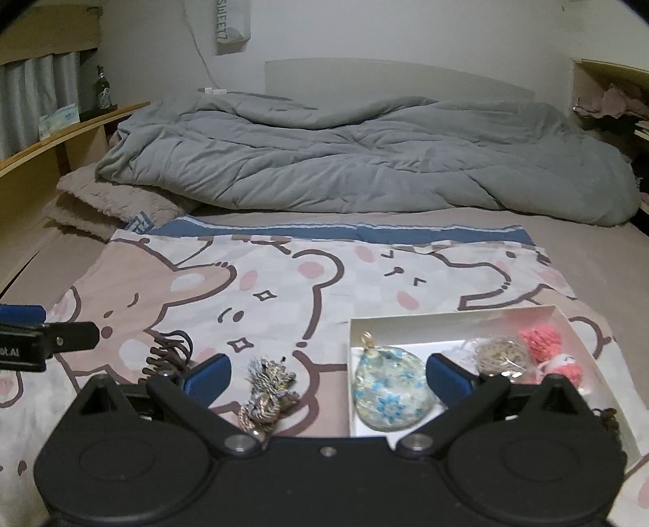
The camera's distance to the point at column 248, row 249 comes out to 55.1cm.
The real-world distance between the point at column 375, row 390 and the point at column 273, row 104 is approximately 103.3cm.
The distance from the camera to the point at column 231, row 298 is 45.9cm.
